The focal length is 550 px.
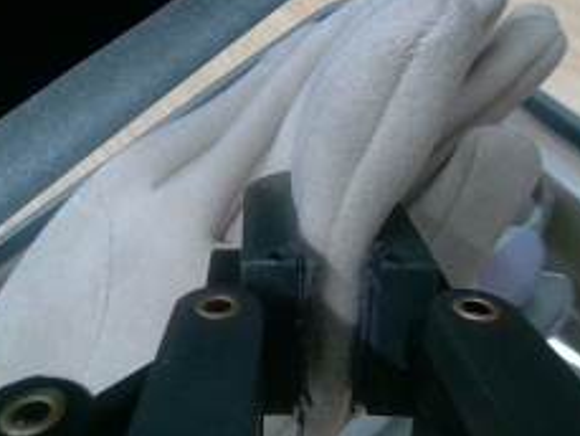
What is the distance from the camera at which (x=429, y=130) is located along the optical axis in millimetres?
89

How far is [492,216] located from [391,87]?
0.039 metres

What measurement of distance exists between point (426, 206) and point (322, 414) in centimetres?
4.3

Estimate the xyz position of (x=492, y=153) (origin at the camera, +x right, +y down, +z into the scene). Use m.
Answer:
(0.039, -0.013, 0.110)

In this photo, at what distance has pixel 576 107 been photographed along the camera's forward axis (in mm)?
284

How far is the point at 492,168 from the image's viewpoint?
10.9cm

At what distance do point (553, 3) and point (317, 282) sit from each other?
0.984 feet

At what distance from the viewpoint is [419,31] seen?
86mm

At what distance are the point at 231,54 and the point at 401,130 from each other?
303 millimetres

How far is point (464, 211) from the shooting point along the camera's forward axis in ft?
0.358

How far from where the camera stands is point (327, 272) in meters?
0.090

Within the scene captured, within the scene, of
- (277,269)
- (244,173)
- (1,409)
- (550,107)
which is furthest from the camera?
(550,107)

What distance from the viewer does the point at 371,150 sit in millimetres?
89

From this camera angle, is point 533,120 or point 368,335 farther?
point 533,120

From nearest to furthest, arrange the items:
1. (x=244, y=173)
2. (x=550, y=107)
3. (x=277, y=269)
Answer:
(x=277, y=269) < (x=244, y=173) < (x=550, y=107)

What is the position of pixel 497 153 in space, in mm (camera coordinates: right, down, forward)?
(41, -13, 110)

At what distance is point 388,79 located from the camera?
0.286 ft

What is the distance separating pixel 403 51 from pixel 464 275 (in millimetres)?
48

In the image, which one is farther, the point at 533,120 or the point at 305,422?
the point at 533,120

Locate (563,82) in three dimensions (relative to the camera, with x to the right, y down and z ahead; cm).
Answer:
(14.3, -7.1, 29.3)

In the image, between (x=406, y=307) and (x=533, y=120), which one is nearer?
(x=406, y=307)

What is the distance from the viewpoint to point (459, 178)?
4.26 inches
